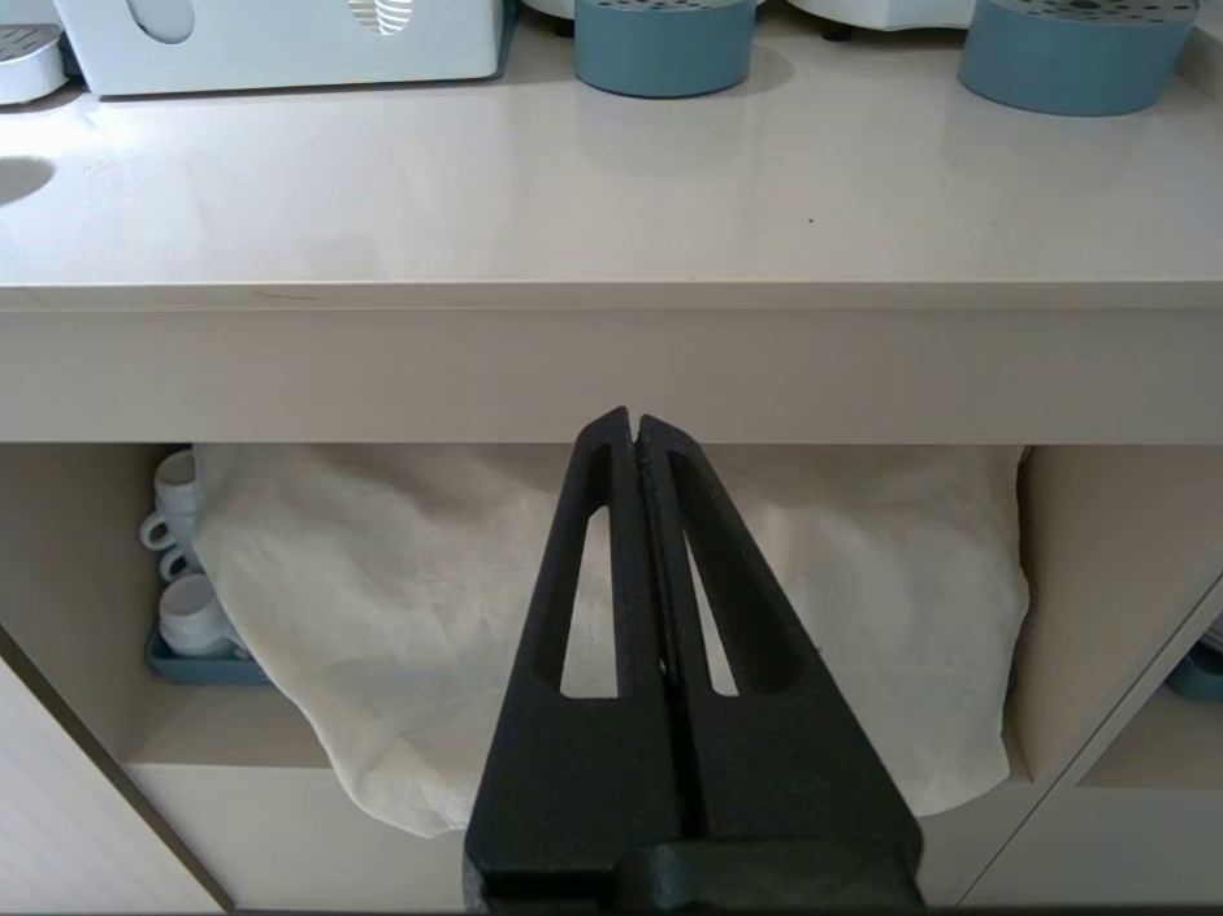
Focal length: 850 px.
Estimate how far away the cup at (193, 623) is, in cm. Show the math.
Real span ≈ 7.6 cm
Edges: (173, 583), (210, 656)
Apparent span = √((210 − 173)² + (656 − 583)²) = 82 px
Depth = focal length × real span / apparent span = 850 × 7.6 / 82 = 78.8 cm
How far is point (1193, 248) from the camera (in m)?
0.388
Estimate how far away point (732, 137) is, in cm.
49.6
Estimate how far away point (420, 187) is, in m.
0.461
